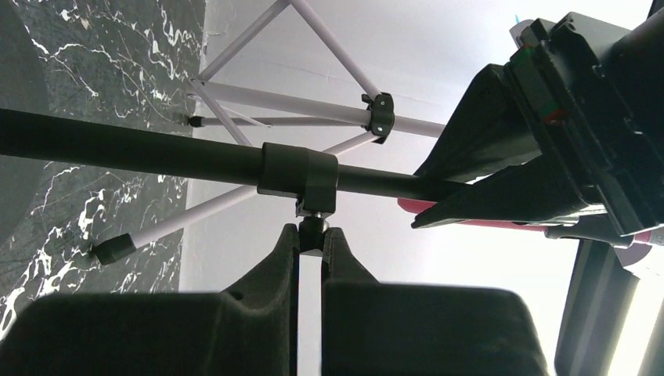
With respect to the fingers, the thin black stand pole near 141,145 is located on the left.
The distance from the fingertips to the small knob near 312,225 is 0.5 in.
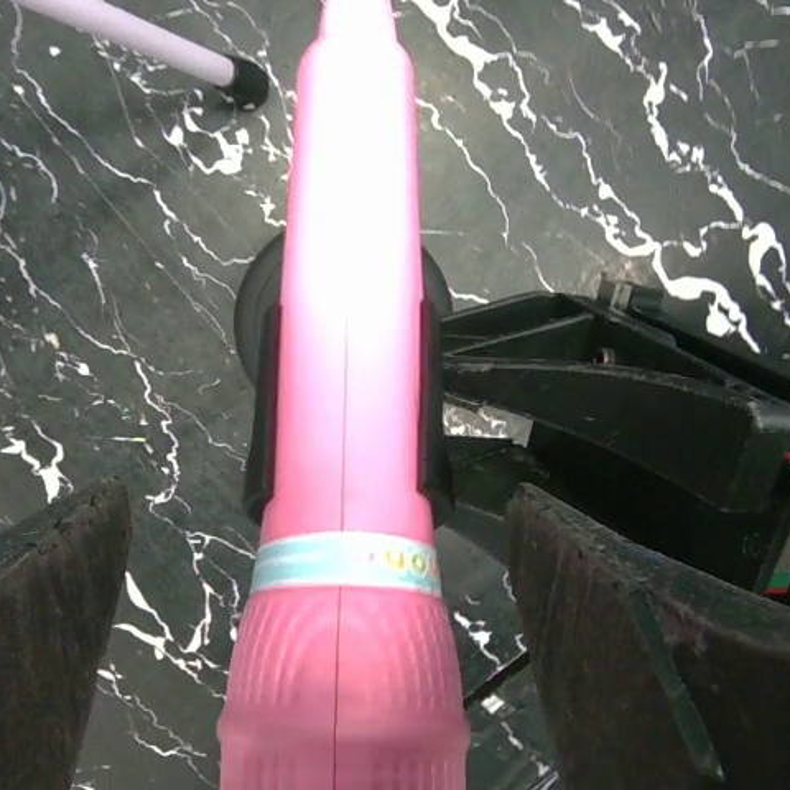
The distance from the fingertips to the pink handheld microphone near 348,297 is 1.6 in.
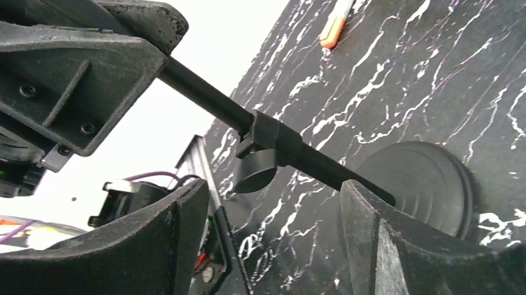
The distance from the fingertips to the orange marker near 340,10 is 14.4 in.
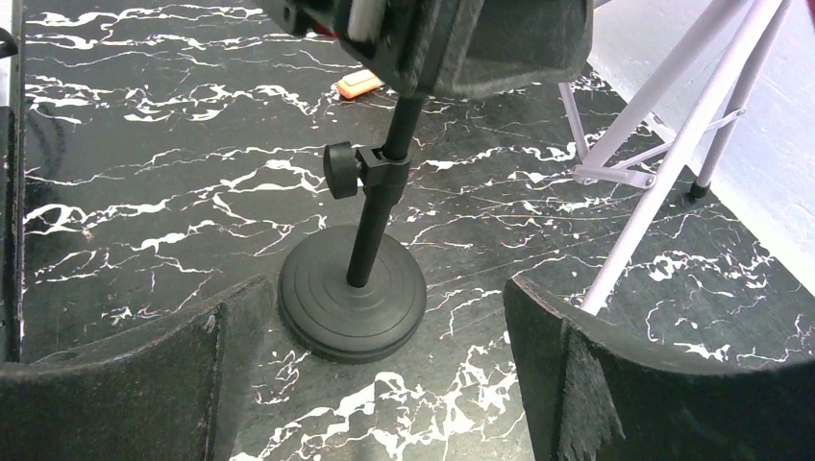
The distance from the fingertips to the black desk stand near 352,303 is 6.0 in.
